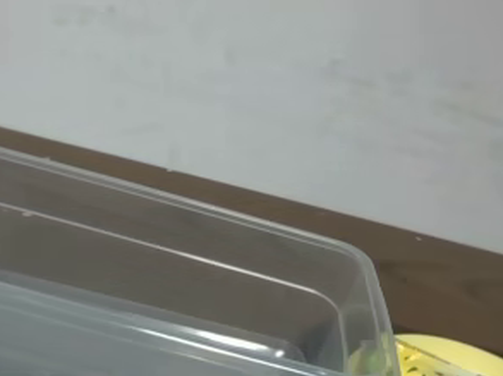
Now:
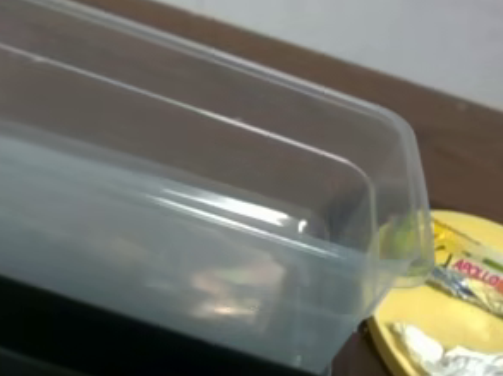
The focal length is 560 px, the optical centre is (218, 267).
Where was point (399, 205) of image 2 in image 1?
[367, 330]
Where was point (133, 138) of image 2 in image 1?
[115, 280]
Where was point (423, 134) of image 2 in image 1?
[382, 264]
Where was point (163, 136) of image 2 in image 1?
[144, 277]
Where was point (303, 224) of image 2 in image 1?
[280, 353]
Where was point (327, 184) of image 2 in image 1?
[299, 314]
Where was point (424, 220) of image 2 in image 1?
[389, 339]
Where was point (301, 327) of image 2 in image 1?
out of view
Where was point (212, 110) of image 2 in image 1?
[188, 252]
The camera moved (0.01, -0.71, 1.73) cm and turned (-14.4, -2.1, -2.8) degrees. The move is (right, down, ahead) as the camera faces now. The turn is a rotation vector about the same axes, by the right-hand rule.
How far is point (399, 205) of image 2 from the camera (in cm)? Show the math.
In image 1: (367, 330)
Lens distortion: small
Corrected for the turn = (367, 330) rotated by (14.4, 2.1, 2.8) degrees = (390, 196)
Parallax in x = 390 - 399 = -9 px, too small to triangulate
Depth ~ 24.7 cm
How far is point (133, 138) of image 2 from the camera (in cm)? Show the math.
In image 1: (115, 280)
Lens distortion: small
Corrected for the turn = (115, 280) rotated by (14.4, 2.1, 2.8) degrees = (137, 133)
Parallax in y = 133 - 138 = -5 px, too small to triangulate
Depth ~ 35.0 cm
